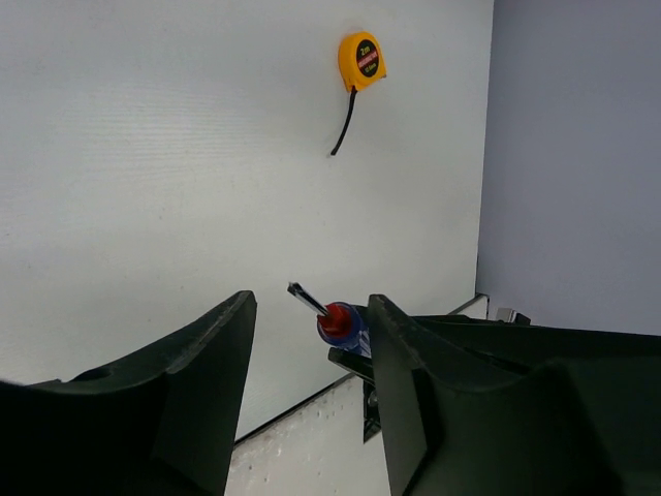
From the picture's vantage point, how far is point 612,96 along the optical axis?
0.617 m

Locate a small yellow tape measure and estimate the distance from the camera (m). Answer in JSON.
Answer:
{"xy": [360, 60], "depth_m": 0.444}

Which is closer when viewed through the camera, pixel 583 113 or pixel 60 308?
pixel 60 308

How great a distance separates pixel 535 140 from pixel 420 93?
0.280 metres

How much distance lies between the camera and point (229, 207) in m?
0.388

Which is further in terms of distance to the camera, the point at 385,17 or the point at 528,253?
the point at 528,253

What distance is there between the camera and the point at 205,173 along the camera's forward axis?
364mm

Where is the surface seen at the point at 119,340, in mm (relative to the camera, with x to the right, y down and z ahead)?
(-175, 73, 338)

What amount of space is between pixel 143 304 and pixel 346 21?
0.365 m

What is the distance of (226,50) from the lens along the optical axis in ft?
1.168

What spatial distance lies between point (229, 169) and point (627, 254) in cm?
64.8

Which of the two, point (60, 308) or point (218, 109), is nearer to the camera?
point (60, 308)

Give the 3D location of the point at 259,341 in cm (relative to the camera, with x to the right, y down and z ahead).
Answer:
(-7.3, 9.6, 44.4)

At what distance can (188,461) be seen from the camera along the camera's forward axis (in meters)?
0.080

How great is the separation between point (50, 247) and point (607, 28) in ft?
2.543

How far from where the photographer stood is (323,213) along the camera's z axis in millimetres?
475

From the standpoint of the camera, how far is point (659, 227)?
0.615 m

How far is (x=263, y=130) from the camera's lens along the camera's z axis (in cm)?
39.8
